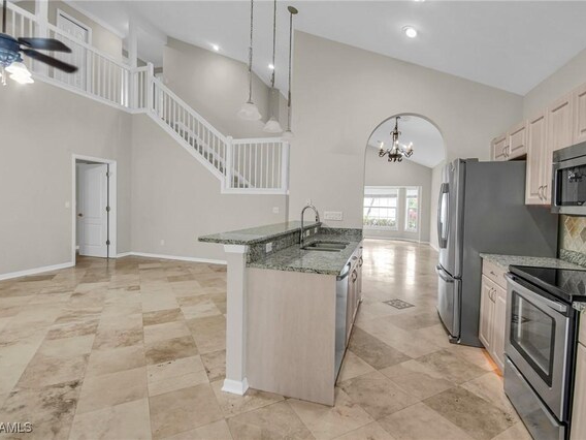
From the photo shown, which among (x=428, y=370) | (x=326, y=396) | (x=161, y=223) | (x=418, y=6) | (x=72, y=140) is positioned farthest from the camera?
(x=161, y=223)

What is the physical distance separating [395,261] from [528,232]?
481cm

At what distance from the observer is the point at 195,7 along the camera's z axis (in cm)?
602

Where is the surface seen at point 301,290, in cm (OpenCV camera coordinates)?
(6, 48, 211)

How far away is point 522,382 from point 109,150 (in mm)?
7361

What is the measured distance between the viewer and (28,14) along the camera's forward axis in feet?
15.9

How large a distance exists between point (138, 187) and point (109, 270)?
2104mm

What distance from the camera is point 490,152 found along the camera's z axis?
155 inches

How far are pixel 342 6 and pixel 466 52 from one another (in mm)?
1484

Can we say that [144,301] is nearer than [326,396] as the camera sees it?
No

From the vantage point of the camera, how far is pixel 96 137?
6192 mm

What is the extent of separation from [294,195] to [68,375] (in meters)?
3.18

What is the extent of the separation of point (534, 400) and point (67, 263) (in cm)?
690

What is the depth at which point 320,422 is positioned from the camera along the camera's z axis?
1924mm

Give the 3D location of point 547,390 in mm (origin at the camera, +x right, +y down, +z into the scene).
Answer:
(1384, 930, 1711)

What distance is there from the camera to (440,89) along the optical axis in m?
4.09

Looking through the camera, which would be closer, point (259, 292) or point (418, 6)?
point (259, 292)

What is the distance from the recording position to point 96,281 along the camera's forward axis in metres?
4.97

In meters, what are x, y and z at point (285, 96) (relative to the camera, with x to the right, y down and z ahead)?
(-0.24, -3.85, 9.77)

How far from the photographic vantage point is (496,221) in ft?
9.71

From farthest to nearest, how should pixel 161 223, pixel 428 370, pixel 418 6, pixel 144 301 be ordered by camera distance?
pixel 161 223 > pixel 144 301 > pixel 418 6 > pixel 428 370

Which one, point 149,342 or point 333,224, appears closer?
point 149,342

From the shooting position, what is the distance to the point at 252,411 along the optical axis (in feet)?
6.60
